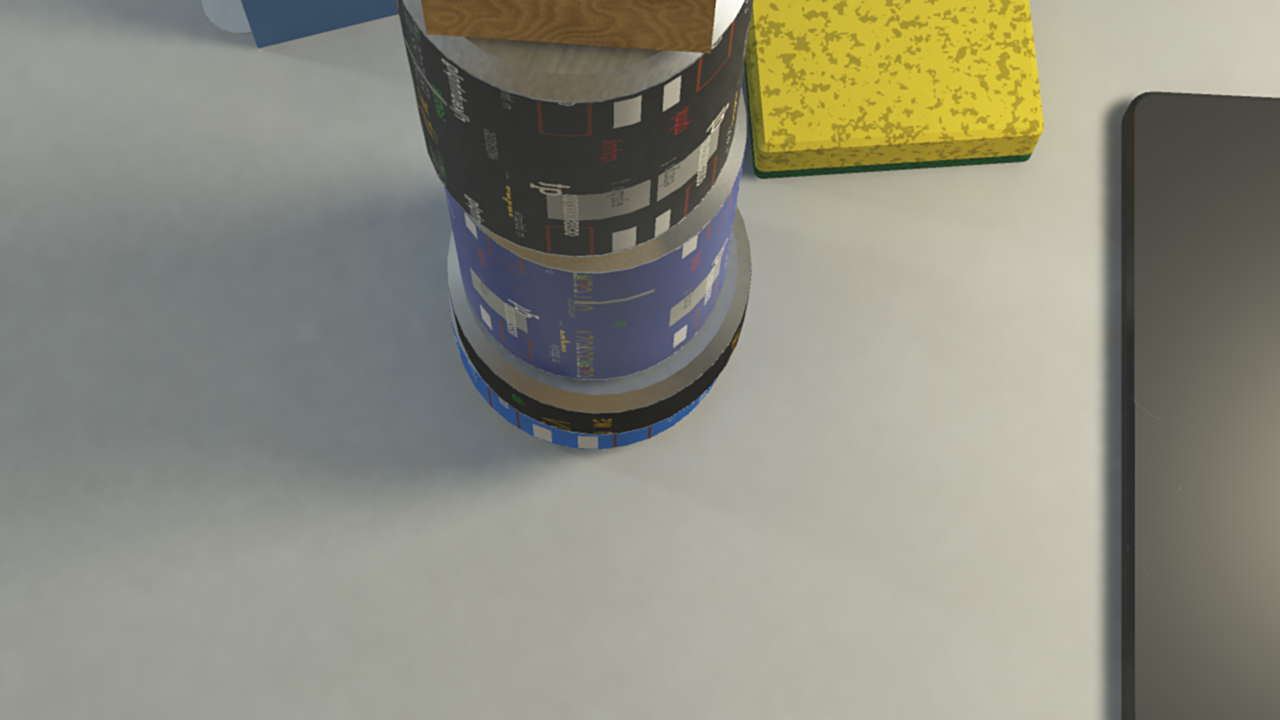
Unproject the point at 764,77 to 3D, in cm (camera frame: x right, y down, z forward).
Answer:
(3.7, -8.5, 77.0)

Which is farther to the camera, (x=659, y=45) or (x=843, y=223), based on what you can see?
(x=843, y=223)

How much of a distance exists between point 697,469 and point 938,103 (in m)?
0.132

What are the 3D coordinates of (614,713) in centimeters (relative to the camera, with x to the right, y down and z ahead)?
(-0.7, 10.3, 74.8)

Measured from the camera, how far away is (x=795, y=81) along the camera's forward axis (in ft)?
2.525

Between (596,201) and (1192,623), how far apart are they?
28.0 cm

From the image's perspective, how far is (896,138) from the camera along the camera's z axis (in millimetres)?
766

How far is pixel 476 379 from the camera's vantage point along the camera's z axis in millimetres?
752

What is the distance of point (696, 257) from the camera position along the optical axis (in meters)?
0.621

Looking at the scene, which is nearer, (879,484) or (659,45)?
(659,45)

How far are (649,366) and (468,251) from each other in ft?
0.261

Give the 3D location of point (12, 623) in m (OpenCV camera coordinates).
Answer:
(-0.185, 0.078, 0.752)

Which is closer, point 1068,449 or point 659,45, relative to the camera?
point 659,45

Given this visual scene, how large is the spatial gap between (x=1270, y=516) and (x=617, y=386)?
203mm

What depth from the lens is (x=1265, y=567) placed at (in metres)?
0.749

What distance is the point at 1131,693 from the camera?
0.740 m

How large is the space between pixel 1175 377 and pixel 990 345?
5.6cm

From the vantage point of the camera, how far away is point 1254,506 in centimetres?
75.4

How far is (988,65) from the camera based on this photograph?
772 mm

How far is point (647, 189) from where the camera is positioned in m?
0.554
